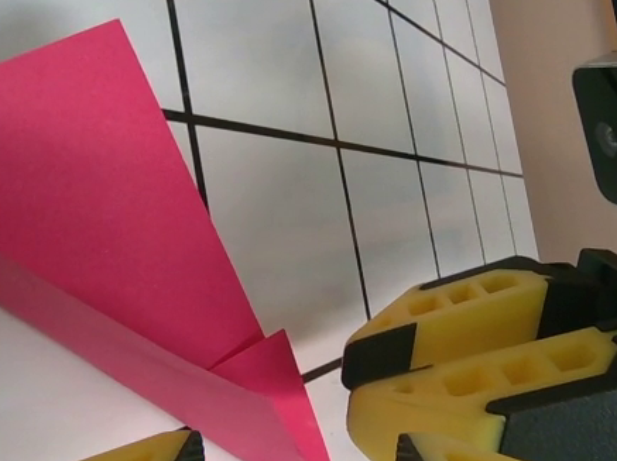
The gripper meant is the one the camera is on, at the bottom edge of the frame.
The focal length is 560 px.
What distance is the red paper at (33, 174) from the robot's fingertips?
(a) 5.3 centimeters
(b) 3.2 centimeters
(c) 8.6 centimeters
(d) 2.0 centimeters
(c)
